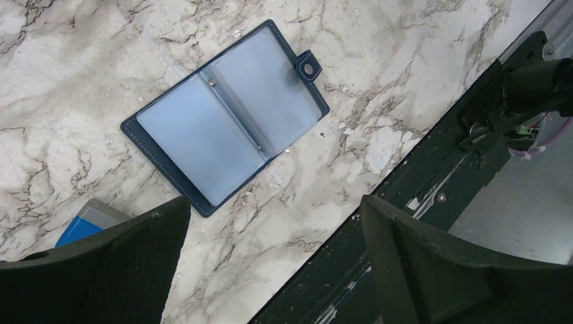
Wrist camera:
Query: Looking at this photo, what's the depth of the spot at (278, 248) (cm)?
Result: 29 centimetres
Query: Relative to the camera, is the spot at (237, 286) nearer than the spot at (392, 107)?
Result: yes
Query: How far back from the lens is the spot at (81, 290) (cm)?
Result: 7 centimetres
